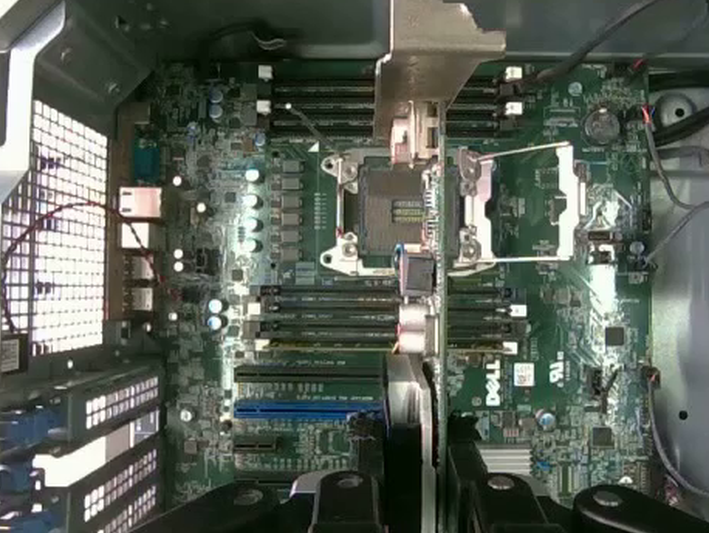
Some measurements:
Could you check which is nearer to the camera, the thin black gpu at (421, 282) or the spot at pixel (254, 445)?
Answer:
The thin black gpu at (421, 282).
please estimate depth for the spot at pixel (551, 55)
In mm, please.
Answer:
348 millimetres.
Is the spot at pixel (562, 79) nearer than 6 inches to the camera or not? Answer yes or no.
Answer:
No.
